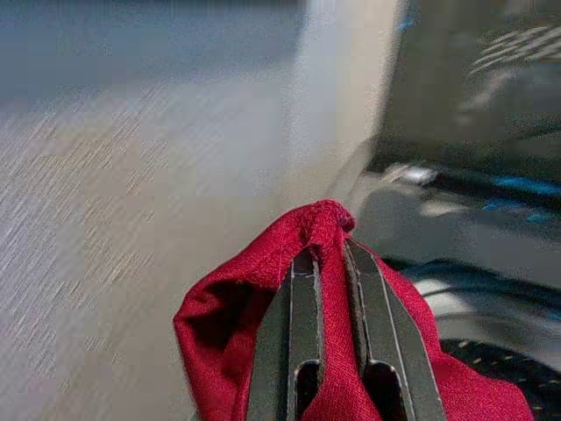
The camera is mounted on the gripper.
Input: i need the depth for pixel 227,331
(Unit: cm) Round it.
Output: 11
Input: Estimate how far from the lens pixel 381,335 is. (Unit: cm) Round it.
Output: 7
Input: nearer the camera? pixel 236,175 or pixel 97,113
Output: pixel 97,113
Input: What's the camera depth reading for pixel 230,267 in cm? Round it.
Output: 11
